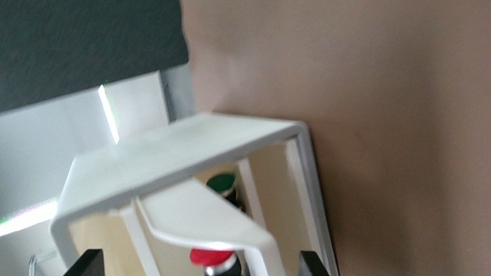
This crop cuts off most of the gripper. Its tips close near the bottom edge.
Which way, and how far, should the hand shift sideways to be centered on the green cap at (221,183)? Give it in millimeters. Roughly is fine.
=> 9 mm to the right
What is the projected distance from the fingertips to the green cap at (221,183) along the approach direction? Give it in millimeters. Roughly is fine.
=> 254 mm
